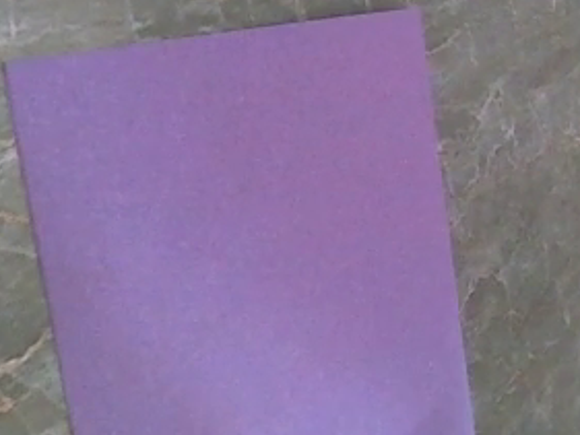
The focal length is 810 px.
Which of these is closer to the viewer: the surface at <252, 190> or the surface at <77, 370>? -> the surface at <77, 370>
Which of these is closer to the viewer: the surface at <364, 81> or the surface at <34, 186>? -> the surface at <34, 186>
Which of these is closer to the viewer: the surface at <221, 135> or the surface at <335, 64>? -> the surface at <221, 135>
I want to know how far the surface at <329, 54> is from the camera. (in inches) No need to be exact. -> 6 in
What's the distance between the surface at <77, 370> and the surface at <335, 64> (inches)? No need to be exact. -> 3 in
